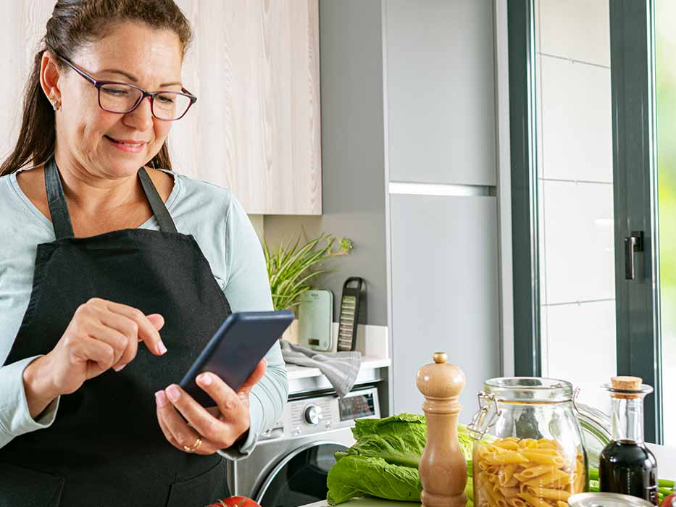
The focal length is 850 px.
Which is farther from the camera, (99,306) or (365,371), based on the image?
(365,371)

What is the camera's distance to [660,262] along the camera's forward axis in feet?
9.15

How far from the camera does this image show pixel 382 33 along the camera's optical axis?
2.94 m

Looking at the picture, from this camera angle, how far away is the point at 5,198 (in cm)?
119

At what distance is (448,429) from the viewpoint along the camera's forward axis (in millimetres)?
1035

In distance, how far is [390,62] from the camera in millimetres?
2980

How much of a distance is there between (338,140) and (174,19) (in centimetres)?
190

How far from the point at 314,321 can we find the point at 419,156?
2.30ft

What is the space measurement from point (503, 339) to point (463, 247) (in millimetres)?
401

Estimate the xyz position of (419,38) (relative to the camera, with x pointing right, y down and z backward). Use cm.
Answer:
(29, -77, -307)

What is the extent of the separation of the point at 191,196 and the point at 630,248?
6.26ft

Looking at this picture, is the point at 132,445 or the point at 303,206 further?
the point at 303,206

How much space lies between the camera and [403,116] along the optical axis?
3.01m

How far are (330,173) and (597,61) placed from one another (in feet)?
3.23

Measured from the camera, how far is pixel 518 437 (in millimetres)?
971

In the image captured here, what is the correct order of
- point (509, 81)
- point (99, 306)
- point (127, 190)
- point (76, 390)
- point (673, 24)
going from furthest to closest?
1. point (509, 81)
2. point (673, 24)
3. point (127, 190)
4. point (76, 390)
5. point (99, 306)

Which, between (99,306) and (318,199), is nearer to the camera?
(99,306)

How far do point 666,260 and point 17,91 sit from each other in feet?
6.76

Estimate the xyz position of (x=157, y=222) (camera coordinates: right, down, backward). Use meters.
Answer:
(-0.28, -0.05, -1.29)

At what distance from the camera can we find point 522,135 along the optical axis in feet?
10.7

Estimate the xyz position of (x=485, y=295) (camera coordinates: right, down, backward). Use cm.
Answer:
(55, 16, -326)

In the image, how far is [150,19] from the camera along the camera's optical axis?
1.17 meters

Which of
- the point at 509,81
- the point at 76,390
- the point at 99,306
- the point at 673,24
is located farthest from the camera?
the point at 509,81
